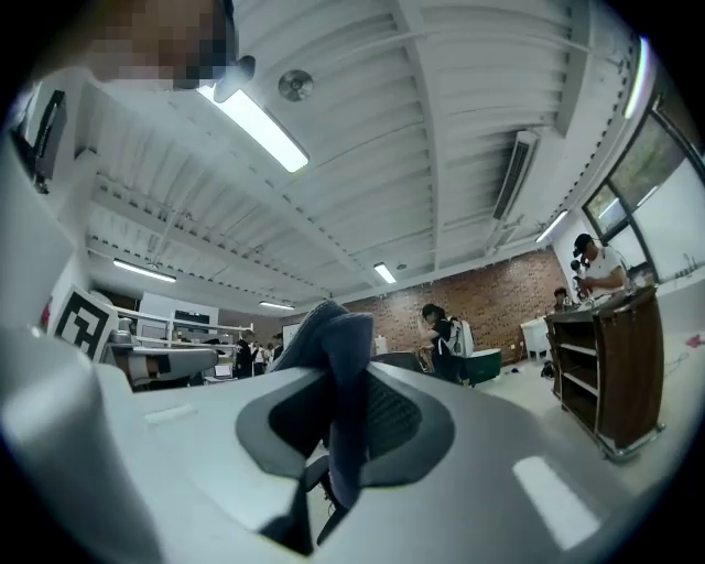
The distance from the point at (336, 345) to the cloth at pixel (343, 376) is 20 mm.
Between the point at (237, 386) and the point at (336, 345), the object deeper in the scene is the point at (336, 345).
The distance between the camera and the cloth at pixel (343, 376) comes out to 90 mm.
